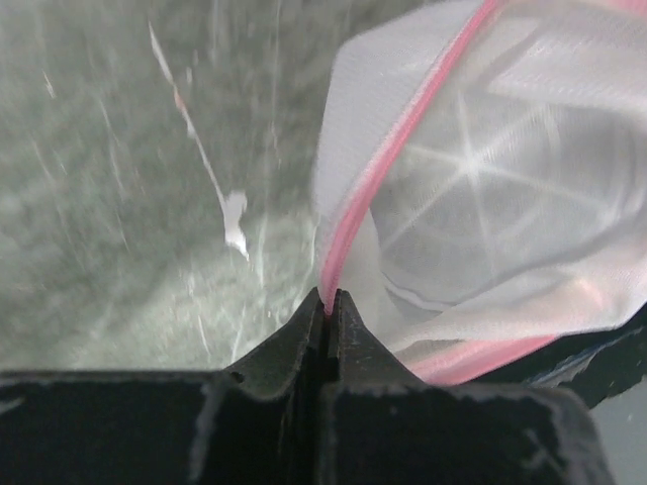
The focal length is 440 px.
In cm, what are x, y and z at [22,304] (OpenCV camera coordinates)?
(-14.6, 3.0, 22.0)

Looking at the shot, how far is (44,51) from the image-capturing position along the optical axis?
0.642ft

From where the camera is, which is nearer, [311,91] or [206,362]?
[311,91]

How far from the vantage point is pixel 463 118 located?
21.7 cm

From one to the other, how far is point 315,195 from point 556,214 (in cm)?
13.0

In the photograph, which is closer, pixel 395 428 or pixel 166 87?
pixel 395 428

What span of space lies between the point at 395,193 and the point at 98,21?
15.8cm

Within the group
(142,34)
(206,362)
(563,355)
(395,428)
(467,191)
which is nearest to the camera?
(395,428)

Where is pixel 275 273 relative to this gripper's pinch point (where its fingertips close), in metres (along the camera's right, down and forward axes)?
(-0.030, -0.001, 0.096)

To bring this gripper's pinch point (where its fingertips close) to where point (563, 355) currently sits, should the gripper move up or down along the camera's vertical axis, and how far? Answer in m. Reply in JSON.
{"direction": "down", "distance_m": 0.065}

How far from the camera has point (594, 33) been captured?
0.648 ft

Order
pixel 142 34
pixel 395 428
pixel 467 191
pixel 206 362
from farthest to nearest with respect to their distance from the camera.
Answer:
1. pixel 206 362
2. pixel 467 191
3. pixel 142 34
4. pixel 395 428

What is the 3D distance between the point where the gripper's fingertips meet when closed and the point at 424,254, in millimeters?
97

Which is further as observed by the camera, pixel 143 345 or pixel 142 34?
pixel 143 345

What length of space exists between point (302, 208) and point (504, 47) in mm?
128

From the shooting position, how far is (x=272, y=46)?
0.215m

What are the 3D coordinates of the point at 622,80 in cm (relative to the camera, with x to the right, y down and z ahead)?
(14.4, -7.8, 20.1)

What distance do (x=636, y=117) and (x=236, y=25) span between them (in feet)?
0.658

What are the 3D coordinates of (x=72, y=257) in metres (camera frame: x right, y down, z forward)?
(-0.122, 0.007, 0.219)

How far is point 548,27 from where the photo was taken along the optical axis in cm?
19.9

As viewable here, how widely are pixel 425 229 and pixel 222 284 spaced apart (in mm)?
113

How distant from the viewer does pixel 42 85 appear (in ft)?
0.652

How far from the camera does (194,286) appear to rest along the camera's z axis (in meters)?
0.237

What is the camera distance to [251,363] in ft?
0.275

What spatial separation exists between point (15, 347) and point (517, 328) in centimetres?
25.2

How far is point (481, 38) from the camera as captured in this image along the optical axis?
202 millimetres

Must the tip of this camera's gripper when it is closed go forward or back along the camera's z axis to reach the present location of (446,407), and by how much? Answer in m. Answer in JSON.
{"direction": "back", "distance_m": 0.117}
